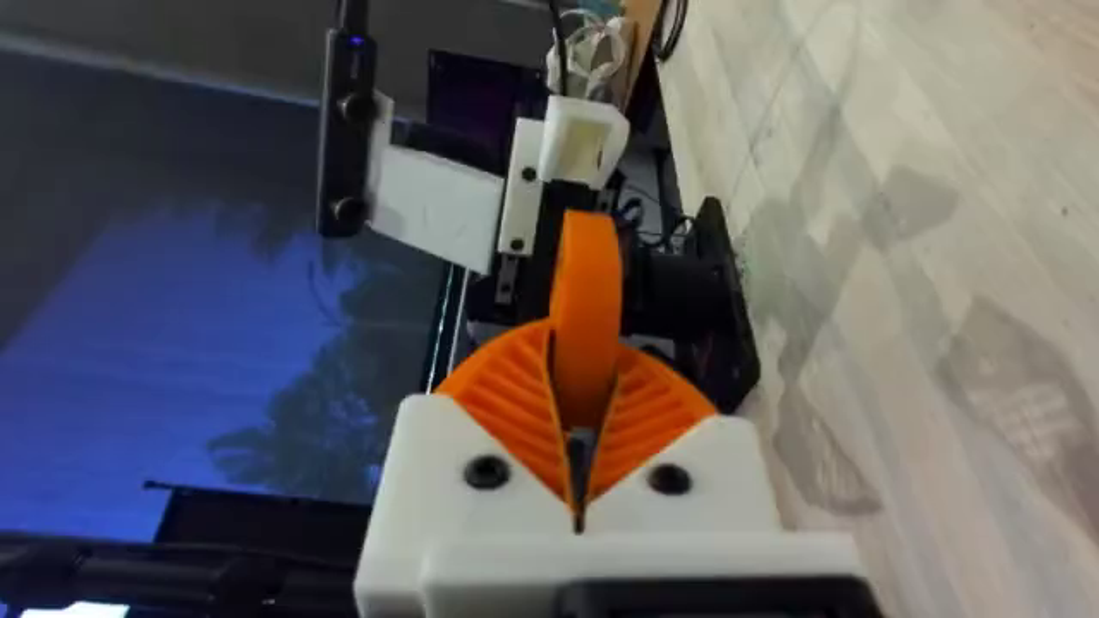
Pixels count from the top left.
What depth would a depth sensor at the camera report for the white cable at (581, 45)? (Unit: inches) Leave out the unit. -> 60.0
